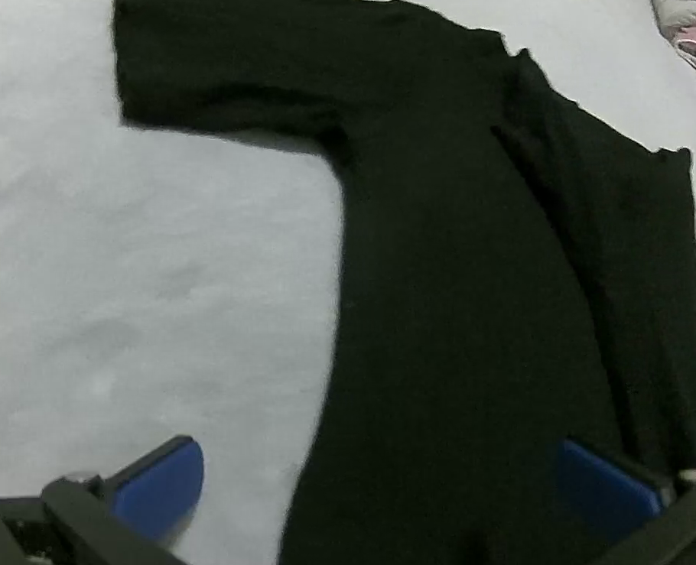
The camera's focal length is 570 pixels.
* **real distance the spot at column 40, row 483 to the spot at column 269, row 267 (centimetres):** 11.1
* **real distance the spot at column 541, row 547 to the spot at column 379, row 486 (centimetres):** 7.2
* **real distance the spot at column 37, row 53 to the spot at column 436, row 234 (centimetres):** 20.0
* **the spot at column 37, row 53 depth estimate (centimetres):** 21.4
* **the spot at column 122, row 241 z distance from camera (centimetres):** 18.8
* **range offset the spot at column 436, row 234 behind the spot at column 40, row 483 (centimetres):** 11.4
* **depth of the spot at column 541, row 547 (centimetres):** 19.1
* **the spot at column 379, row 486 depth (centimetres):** 17.8
